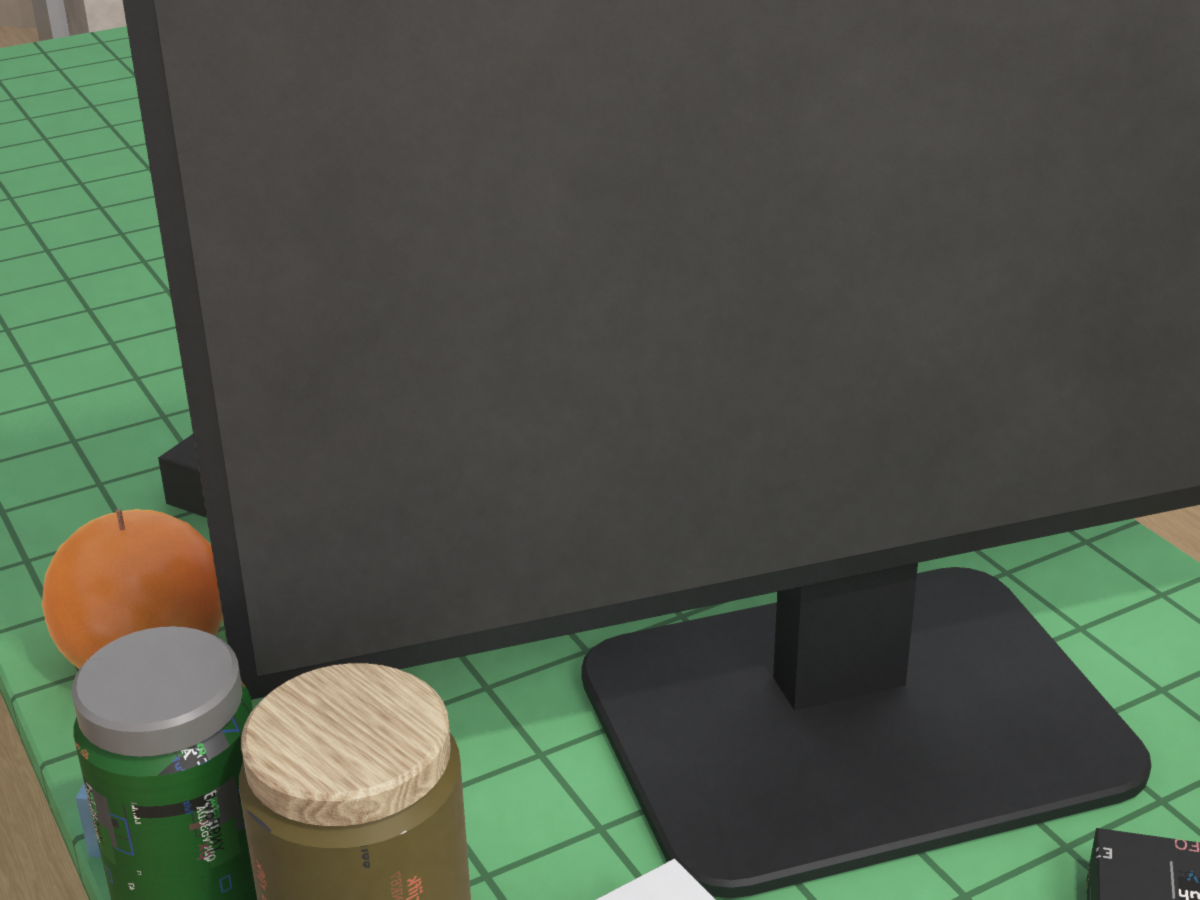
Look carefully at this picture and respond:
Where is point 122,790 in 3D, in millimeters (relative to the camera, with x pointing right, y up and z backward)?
(-167, -119, -607)

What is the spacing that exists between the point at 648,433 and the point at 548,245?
0.09 metres

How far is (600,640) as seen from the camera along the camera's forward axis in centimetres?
83.9

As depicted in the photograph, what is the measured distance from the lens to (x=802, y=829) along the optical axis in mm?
715

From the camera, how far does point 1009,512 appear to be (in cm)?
74.3

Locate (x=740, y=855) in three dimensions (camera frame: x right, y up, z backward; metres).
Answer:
(0.057, -0.164, -0.703)

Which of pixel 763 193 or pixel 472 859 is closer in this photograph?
pixel 763 193

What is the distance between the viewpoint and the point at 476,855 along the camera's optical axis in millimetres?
719

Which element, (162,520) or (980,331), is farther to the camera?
(162,520)

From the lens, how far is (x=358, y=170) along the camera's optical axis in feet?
1.89

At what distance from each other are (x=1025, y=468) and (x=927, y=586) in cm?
13.8

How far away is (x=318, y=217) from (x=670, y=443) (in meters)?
0.17

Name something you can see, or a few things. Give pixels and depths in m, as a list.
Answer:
- monitor [694,372]: 0.657 m

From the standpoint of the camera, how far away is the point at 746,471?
68.8cm

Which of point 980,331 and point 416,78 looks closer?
point 416,78

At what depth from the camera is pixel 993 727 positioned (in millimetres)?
766

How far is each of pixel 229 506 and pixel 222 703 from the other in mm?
71

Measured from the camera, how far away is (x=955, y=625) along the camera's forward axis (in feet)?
2.72
